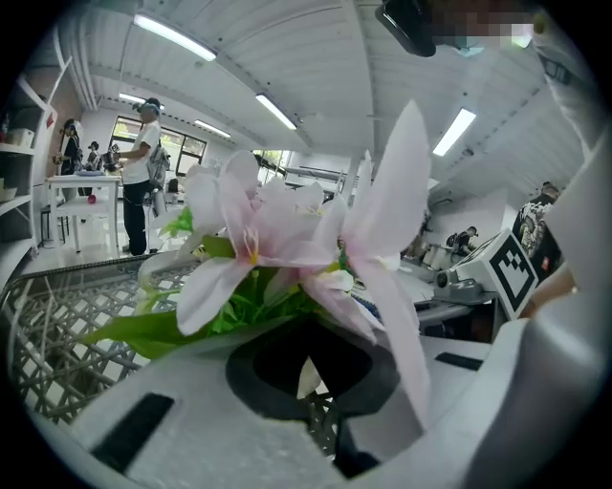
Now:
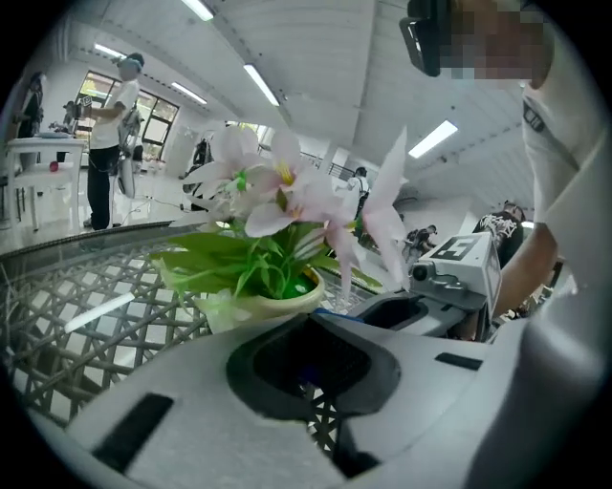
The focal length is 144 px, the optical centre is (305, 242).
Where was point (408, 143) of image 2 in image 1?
[431, 142]
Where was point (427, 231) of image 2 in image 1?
[467, 234]
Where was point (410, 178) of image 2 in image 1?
[440, 178]
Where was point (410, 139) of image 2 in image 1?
[432, 138]
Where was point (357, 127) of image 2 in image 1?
[375, 136]
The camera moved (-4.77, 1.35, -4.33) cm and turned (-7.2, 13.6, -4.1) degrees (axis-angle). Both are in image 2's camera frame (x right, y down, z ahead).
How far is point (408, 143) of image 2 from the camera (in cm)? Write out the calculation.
Match in image 1: (431, 142)
Lens distortion: too large to triangulate
Depth by eye: about 225.0 cm
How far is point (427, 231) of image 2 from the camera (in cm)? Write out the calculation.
Match in image 1: (467, 234)
Lens distortion: too large to triangulate
Depth by eye: about 296.0 cm
